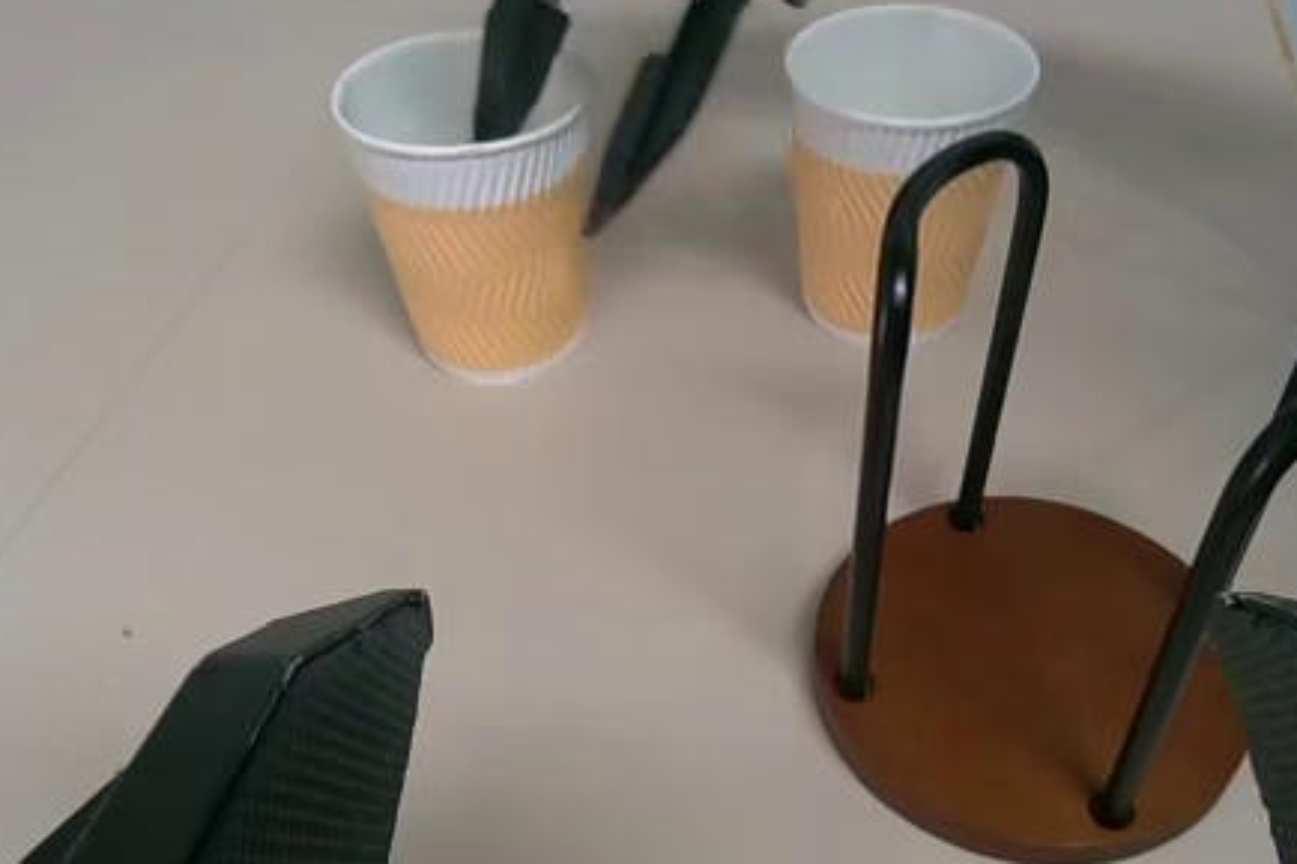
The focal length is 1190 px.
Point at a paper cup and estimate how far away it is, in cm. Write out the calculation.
Pixel: (479, 219)
Edge pixels: (437, 34), (555, 360)
Size in the image = √((555 − 437)² + (360 − 34)²) = 347 px
True size ≈ 10.2 cm
Distance from the camera = focal length × true size ÷ size in the image = 1190 × 10.2 ÷ 347 = 35.0 cm
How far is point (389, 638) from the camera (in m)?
0.09
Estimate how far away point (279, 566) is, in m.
0.33
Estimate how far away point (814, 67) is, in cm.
34.9
